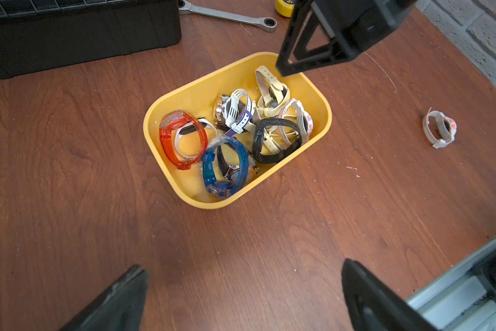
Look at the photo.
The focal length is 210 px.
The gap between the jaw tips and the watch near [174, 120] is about 23.0 cm.
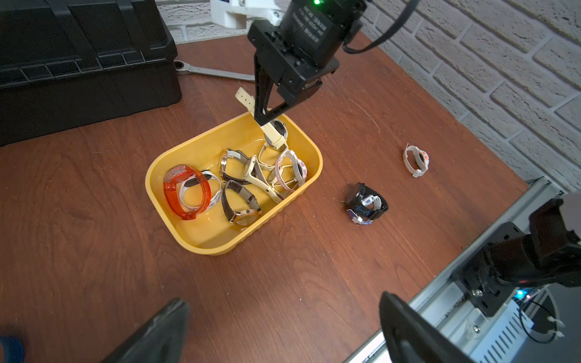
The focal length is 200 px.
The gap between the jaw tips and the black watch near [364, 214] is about 28.2 cm.
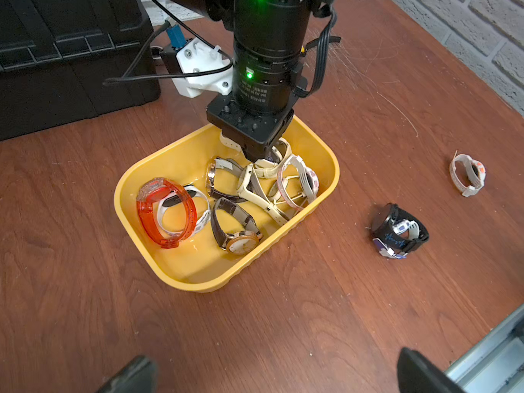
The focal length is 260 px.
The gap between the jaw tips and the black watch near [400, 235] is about 27.7 cm.
